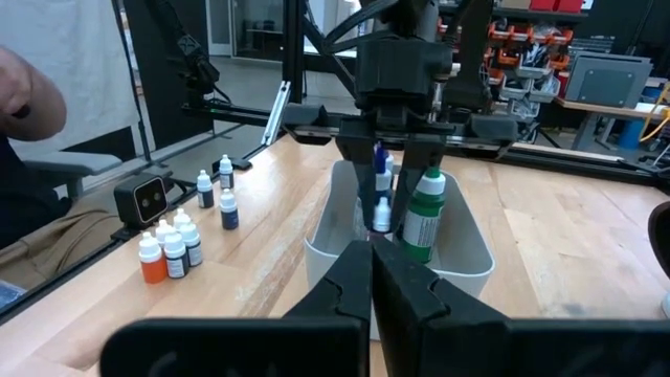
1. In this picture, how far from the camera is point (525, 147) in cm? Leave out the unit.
74.1
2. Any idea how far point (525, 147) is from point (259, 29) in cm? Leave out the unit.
423.8
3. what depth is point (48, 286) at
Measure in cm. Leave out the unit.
29.5
